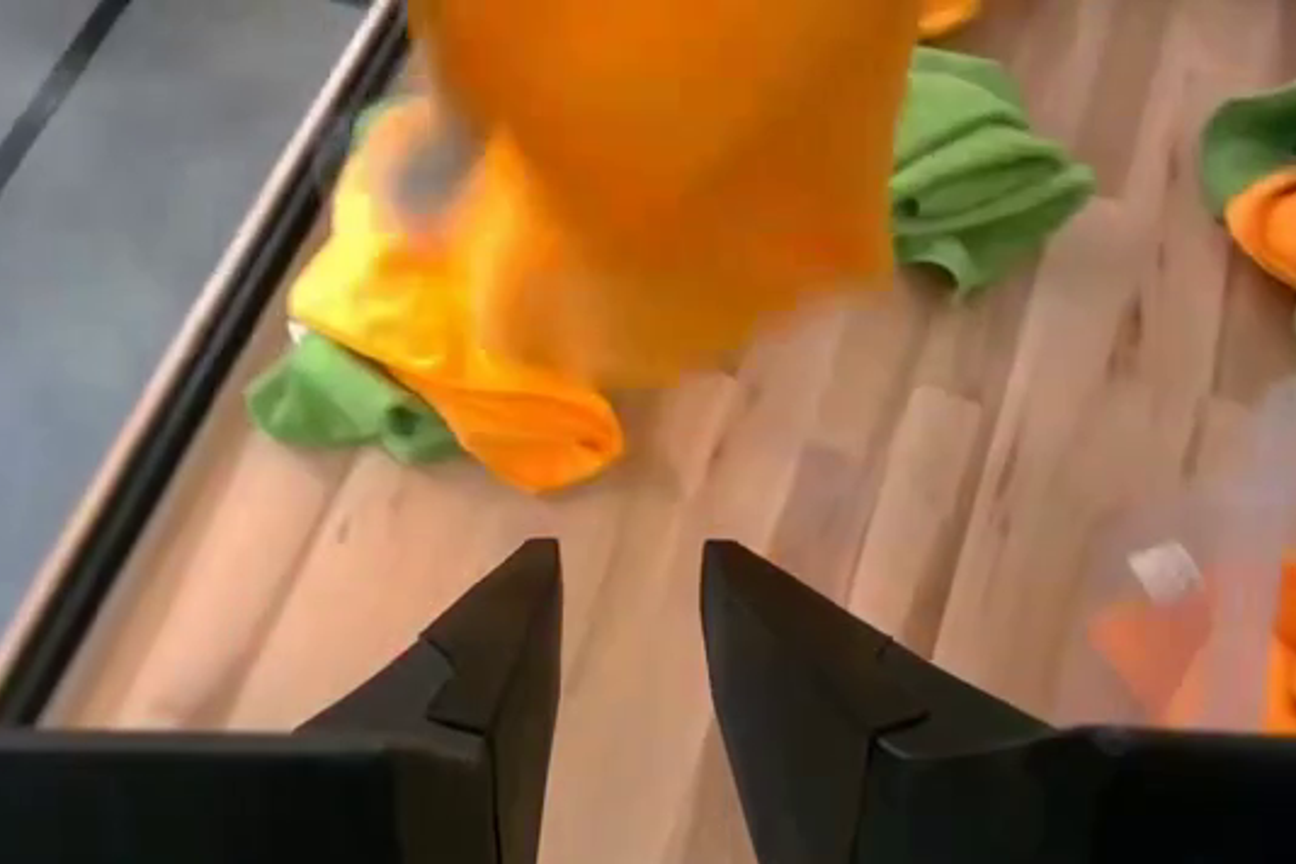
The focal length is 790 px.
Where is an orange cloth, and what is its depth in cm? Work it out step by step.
Pixel: (1277, 214)
Edges: (1277, 171), (1277, 277)
Span in the image = 277 - 171 = 106 px
Physical span ~ 5.6 cm
Distance = focal length * physical span / span in the image = 790 * 5.6 / 106 = 41.7 cm
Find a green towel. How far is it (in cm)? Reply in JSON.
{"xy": [991, 185], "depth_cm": 40.3}
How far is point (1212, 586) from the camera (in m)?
0.33
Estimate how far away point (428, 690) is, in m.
0.06
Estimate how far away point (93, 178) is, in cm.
163.9
